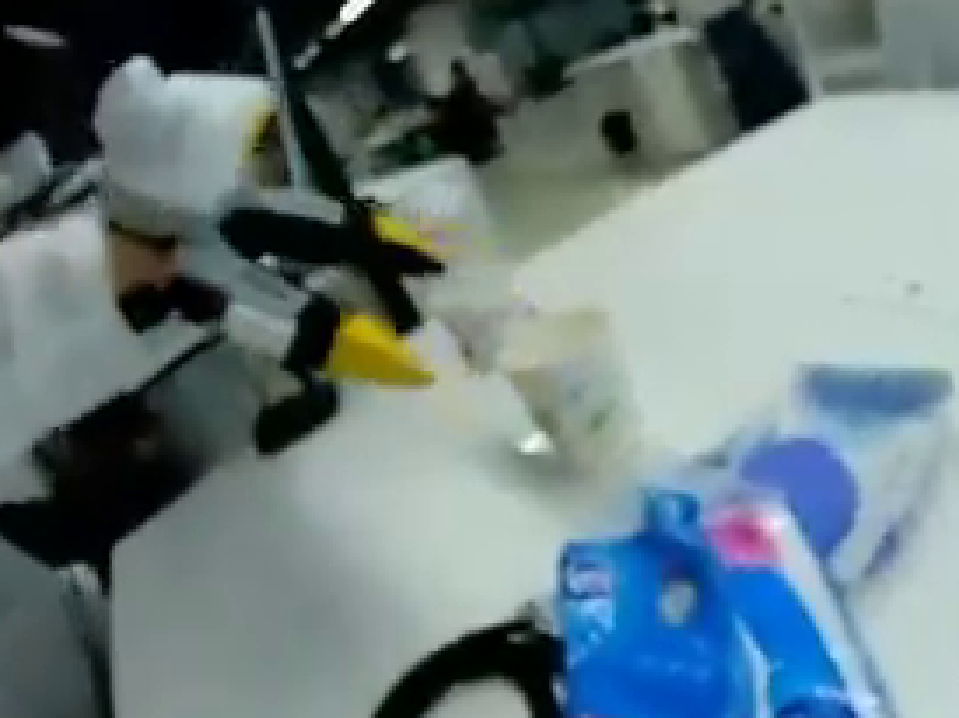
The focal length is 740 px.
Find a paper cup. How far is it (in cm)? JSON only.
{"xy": [596, 432], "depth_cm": 41.4}
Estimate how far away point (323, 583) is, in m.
0.461
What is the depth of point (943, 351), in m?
0.388
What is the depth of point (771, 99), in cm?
329.9
